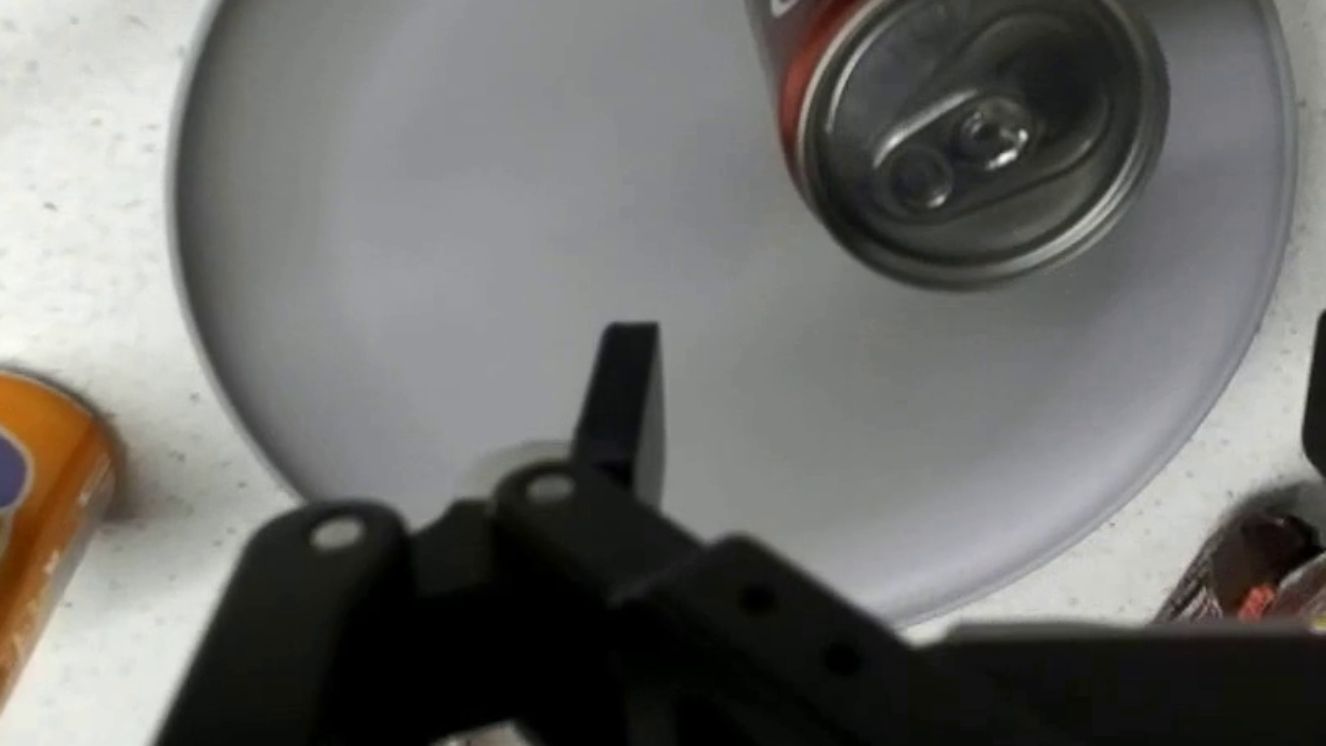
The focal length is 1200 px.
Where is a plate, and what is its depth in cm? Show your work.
Location: (470, 145)
Edges: (214, 10), (1285, 239)
Span in pixels = √((1285 − 214)² + (239 − 10)²) = 1095 px
Actual span ≈ 25.4 cm
Depth = focal length × actual span / span in pixels = 1200 × 25.4 / 1095 = 27.8 cm
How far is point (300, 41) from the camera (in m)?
0.256
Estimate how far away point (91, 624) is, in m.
0.345
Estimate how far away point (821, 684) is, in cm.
8.0
